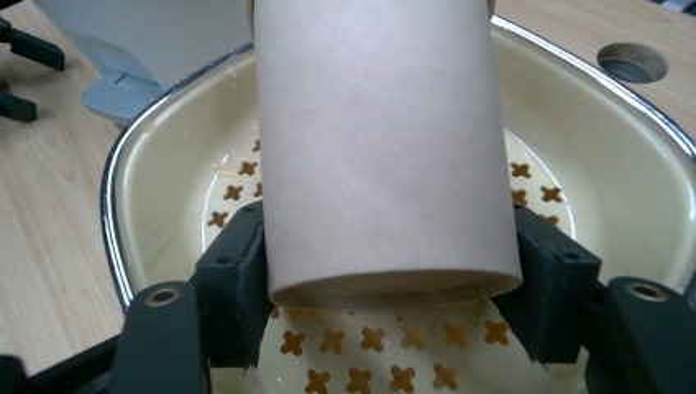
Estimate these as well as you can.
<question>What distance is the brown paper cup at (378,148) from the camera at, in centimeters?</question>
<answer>6.5 centimeters</answer>
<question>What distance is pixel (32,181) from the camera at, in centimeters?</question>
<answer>27.8 centimeters</answer>
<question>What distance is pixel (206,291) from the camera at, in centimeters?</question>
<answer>6.7 centimeters</answer>
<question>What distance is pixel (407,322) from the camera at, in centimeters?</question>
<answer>8.6 centimeters</answer>
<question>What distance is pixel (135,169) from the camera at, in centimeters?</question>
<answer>10.7 centimeters</answer>
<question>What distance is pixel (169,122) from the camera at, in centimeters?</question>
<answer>11.8 centimeters</answer>
